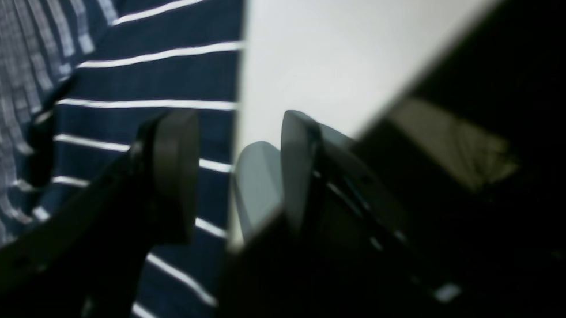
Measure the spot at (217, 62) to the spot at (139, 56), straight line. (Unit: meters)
They're about 0.064 m apart.
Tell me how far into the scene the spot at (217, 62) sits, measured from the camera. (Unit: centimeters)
Estimated at 15.3 cm.
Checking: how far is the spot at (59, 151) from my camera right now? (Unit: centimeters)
About 21.4 cm.
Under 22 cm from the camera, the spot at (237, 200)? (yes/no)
Yes.
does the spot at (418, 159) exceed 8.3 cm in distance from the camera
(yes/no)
Yes.
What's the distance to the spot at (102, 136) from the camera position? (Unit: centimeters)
The camera is 19.3 cm from the spot at (102, 136).
